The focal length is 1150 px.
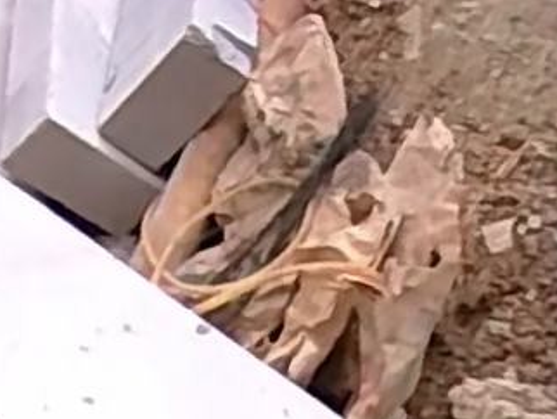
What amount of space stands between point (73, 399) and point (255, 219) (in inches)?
15.61

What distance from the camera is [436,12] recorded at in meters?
1.46

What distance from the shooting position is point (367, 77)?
146.3 centimetres

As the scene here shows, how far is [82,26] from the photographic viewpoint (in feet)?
5.35

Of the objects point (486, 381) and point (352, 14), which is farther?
point (352, 14)

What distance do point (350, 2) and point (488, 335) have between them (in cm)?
51.3

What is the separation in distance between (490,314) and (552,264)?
8.4cm

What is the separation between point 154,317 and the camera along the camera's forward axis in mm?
1128

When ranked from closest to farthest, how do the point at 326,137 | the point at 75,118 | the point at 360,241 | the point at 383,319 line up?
the point at 383,319 → the point at 360,241 → the point at 326,137 → the point at 75,118

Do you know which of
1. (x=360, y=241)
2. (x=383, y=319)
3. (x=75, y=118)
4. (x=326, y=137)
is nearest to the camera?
(x=383, y=319)

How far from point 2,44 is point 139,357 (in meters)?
0.86

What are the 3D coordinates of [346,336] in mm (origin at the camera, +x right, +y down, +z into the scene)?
(68, 128, 1183)

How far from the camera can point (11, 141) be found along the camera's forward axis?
1470mm

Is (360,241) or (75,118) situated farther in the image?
(75,118)

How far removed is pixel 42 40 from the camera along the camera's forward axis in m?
1.57

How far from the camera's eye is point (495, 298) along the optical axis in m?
1.23

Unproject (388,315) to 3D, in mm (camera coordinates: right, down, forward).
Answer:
(98, 95, 1054)

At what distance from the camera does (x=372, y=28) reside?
147.6cm

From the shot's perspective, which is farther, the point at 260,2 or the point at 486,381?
the point at 260,2

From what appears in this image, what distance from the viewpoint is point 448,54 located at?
1.43m

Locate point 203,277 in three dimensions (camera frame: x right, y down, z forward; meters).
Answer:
(-0.090, 0.081, 1.380)

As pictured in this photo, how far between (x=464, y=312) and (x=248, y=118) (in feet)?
1.26

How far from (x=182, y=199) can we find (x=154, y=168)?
8.1 cm
